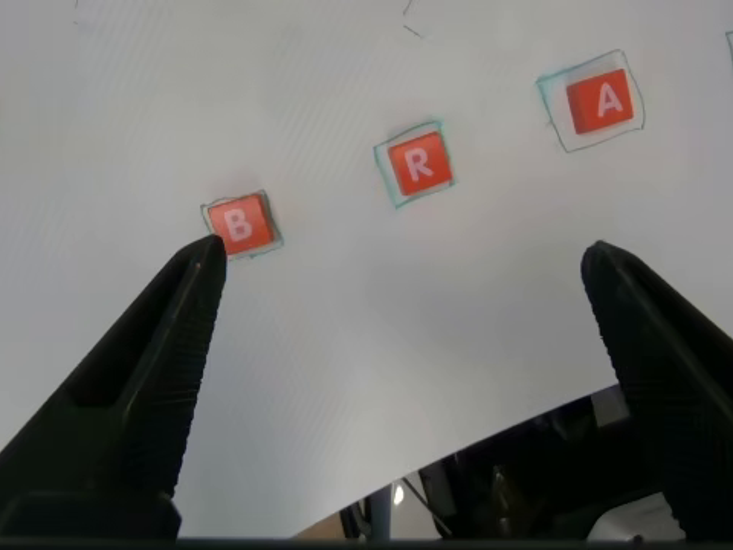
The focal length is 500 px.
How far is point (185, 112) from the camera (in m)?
0.284
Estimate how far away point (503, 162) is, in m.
0.302
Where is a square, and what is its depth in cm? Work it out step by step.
Location: (610, 61)
Endpoints: (579, 64), (606, 139)
Size in the image = sqrt((606 - 579)^2 + (139 - 64)^2) = 80 px
True size: about 4.8 cm
Distance = focal length * true size / size in the image = 500 * 4.8 / 80 = 30.0 cm
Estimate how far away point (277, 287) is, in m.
0.305
